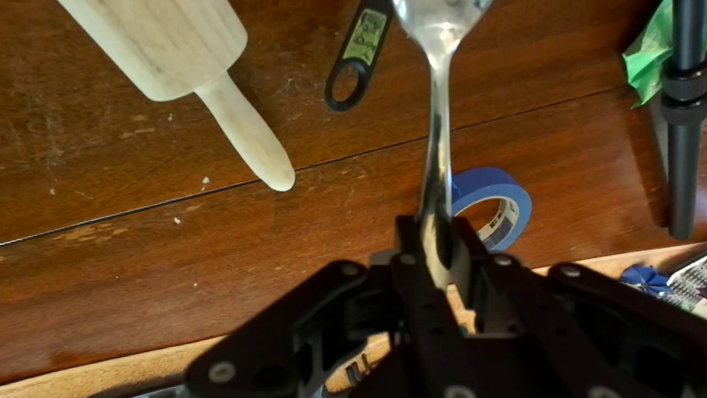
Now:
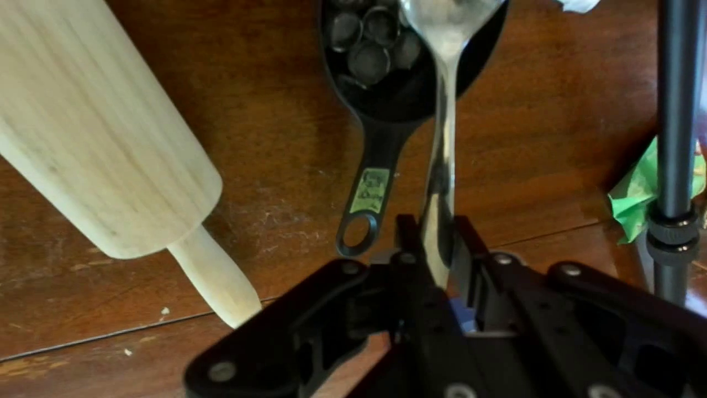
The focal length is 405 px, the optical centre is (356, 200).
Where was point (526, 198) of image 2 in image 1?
[538, 61]
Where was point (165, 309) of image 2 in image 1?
[206, 179]
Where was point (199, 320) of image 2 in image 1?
[236, 190]
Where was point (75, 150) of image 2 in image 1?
out of view
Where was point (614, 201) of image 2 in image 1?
[628, 61]
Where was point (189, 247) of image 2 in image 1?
[222, 97]
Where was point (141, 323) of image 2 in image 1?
[185, 192]
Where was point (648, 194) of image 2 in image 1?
[663, 49]
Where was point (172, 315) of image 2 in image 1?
[212, 185]
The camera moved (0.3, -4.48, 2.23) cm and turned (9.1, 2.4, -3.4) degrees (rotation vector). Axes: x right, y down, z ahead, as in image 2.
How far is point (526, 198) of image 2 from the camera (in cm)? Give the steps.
In image 1: (538, 61)
Lens distortion: small
With the camera's turn undone = (538, 61) rotated by (-9.1, -2.4, 3.4) degrees = (517, 141)
Shift in y = 141 − 198 = -57 px
Pixels from centre = 141 − 200 = -59 px
Depth = (focal length × move down − pixels from centre × move ahead) / shift = (405 × (-4.48) − (-59) × 2.23) / (-57) = (-1814.4 − (-131.57)) / (-57) = -1682.83 / (-57) = 29.5 cm
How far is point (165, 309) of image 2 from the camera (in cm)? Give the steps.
In image 1: (206, 179)
Lens distortion: small
With the camera's turn undone = (206, 179) rotated by (-9.1, -2.4, 3.4) degrees = (186, 234)
Shift in y = 234 − 309 = -75 px
Pixels from centre = 234 − 200 = 34 px
Depth = (focal length × move down − pixels from centre × move ahead) / shift = (405 × (-4.48) − 34 × 2.23) / (-75) = (-1814.4 − 75.82) / (-75) = -1890.22 / (-75) = 25.2 cm
